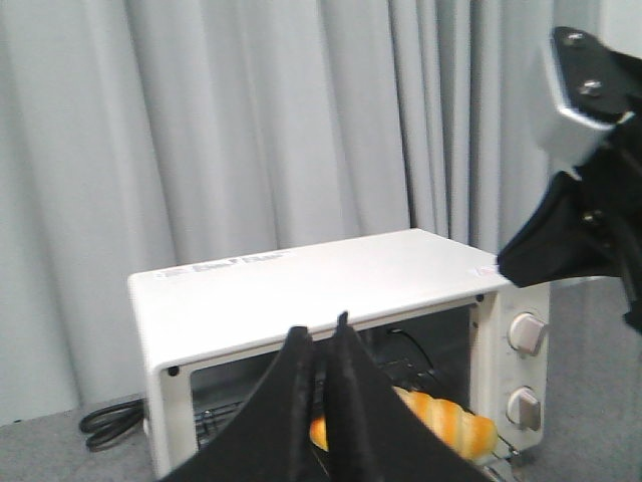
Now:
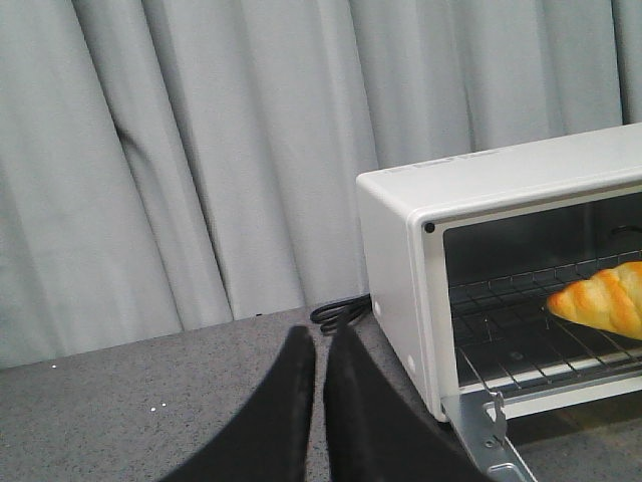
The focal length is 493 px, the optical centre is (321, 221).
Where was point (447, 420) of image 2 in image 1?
out of view
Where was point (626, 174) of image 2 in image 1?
[371, 310]
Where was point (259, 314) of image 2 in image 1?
[18, 420]
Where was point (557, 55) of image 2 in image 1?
[353, 152]
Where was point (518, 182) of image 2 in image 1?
[275, 312]
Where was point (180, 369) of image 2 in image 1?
out of view
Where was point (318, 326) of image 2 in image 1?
[86, 438]
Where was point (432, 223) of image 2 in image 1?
[176, 366]
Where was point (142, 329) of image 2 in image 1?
out of view
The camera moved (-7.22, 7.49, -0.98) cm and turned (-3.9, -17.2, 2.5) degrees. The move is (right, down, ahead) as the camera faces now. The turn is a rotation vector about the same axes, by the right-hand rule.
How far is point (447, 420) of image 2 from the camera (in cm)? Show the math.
Same point in image 1: out of view, so can't triangulate
Depth ≈ 40.0 cm
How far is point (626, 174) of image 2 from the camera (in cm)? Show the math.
Same point in image 1: (371, 310)
Lens distortion: small
Corrected for the turn = (371, 310) rotated by (3.9, 17.2, -2.5) degrees = (532, 275)
Parallax in y = 275 - 174 = 101 px
Pixels from centre = 275 - 221 = 54 px
Depth = (focal length × move down - pixels from centre × move ahead) / parallax = (493 × 7.49 - 54 × (-0.98)) / 101 = (3692.57 - (-52.92)) / 101 = 3745.49 / 101 = 37.1 cm
